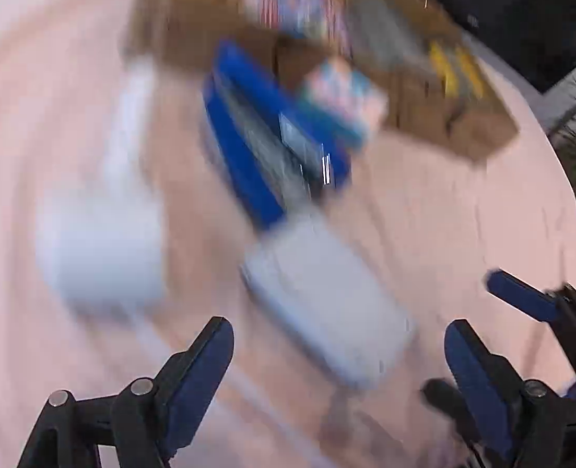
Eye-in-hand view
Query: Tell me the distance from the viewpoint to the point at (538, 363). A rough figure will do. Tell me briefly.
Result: Somewhere near 27cm.
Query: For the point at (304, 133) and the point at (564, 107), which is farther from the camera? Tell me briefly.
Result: Looks like the point at (564, 107).
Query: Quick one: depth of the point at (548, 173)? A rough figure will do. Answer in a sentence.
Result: It's roughly 52cm from the lens.
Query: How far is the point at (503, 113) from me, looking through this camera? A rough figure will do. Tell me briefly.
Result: 32cm or so.
